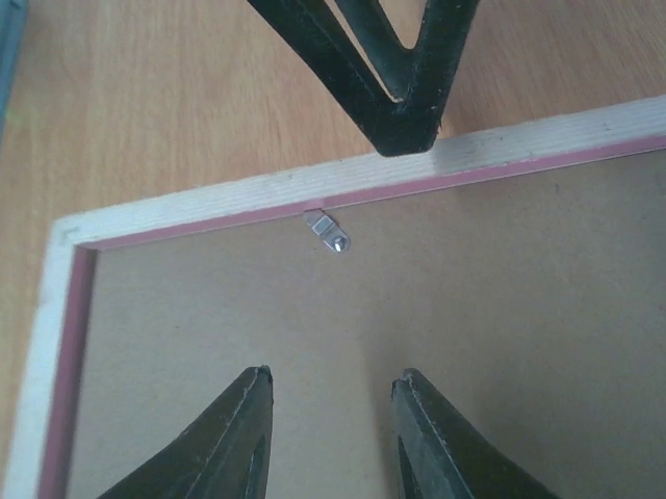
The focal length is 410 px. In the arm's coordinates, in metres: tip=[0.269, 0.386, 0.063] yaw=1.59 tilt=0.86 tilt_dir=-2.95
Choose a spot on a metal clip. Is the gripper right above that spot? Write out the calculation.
Metal clip: at (317, 220)
Spot straight below the gripper: (360, 399)
Gap right in the picture ≈ -0.015 m
Gap up in the picture ≈ 0.068 m
Picture right, in the arm's axes = (cos(yaw), sin(yaw)) = (cos(1.59), sin(1.59)) = (-0.019, 1.000)
Picture up, in the arm's axes = (-sin(yaw), cos(yaw)) = (-1.000, -0.019)
Move = gap right × picture right + gap up × picture up = -0.015 × (-0.019, 1.000) + 0.068 × (-1.000, -0.019) = (-0.068, -0.016) m
Goal = tip + move = (0.269, 0.386) + (-0.068, -0.016) = (0.201, 0.370) m
Distance to move = √((-0.068)² + (-0.016)²) = 0.070 m
Lined up (within 0.02 m)? 0.070 ≥ 0.02, so no
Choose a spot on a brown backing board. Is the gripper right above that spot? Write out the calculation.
Brown backing board: at (516, 288)
Spot straight below the gripper: (360, 399)
Gap right in the picture ≈ 0.056 m
Gap up in the picture ≈ 0.036 m
Picture right, in the arm's axes = (cos(yaw), sin(yaw)) = (cos(1.59), sin(1.59)) = (-0.019, 1.000)
Picture up, in the arm's axes = (-sin(yaw), cos(yaw)) = (-1.000, -0.019)
Move = gap right × picture right + gap up × picture up = 0.056 × (-0.019, 1.000) + 0.036 × (-1.000, -0.019) = (-0.037, 0.055) m
Goal = tip + move = (0.269, 0.386) + (-0.037, 0.055) = (0.232, 0.441) m
Distance to move = √((-0.037)² + 0.055²) = 0.066 m
Lined up (within 0.02 m)? 0.066 ≥ 0.02, so no
